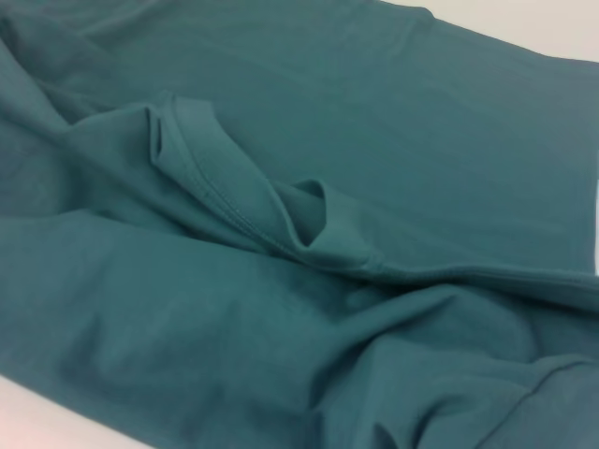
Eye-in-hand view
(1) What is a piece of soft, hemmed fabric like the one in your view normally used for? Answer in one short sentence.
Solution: Soft, hemmed fabric like this is normally used for clothing or household linens.
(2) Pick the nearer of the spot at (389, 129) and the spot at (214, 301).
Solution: The spot at (214, 301).
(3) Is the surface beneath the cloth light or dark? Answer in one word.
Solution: Light
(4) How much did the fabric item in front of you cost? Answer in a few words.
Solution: Can't tell from the photo.
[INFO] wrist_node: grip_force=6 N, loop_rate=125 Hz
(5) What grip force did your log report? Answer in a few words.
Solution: 6 N
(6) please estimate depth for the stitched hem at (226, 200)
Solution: 30 cm.
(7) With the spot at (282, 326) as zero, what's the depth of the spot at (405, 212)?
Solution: 7 cm.
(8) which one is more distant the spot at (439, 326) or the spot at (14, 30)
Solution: The spot at (14, 30).
